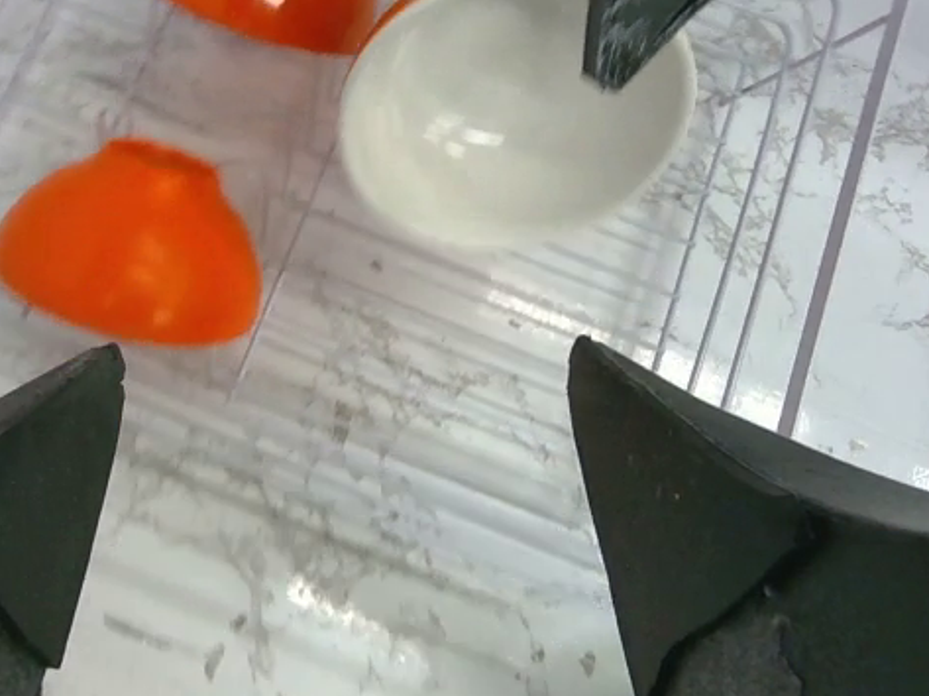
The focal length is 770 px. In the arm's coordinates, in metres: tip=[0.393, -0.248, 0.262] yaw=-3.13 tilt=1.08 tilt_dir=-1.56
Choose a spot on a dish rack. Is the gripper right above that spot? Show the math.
Dish rack: at (391, 390)
Spot straight below the gripper: (353, 401)
Gap right in the image ≈ 0.020 m
Gap up in the image ≈ 0.006 m
Image right, in the arm's axes = (cos(yaw), sin(yaw)) = (cos(-3.13), sin(-3.13)) = (-1.000, -0.012)
Image up, in the arm's axes = (-sin(yaw), cos(yaw)) = (0.012, -1.000)
Move = gap right * image right + gap up * image up = 0.020 * (-1.000, -0.012) + 0.006 * (0.012, -1.000) = (-0.020, -0.006) m
Target = tip + move = (0.393, -0.248) + (-0.020, -0.006) = (0.373, -0.254) m
Distance to move = sqrt((-0.020)^2 + (-0.006)^2) = 0.021 m
Lined up (within 0.02 m)? 0.021 >= 0.02, so no
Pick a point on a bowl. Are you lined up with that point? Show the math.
Bowl: at (480, 140)
Spot straight below the gripper: (353, 401)
Gap right in the image ≈ 0.047 m
Gap up in the image ≈ 0.088 m
Image right, in the arm's axes = (cos(yaw), sin(yaw)) = (cos(-3.13), sin(-3.13)) = (-1.000, -0.012)
Image up, in the arm's axes = (-sin(yaw), cos(yaw)) = (0.012, -1.000)
Move = gap right * image right + gap up * image up = 0.047 * (-1.000, -0.012) + 0.088 * (0.012, -1.000) = (-0.046, -0.089) m
Target = tip + move = (0.393, -0.248) + (-0.046, -0.089) = (0.347, -0.337) m
Distance to move = sqrt((-0.046)^2 + (-0.089)^2) = 0.100 m
Lined up (within 0.02 m)? 0.100 >= 0.02, so no
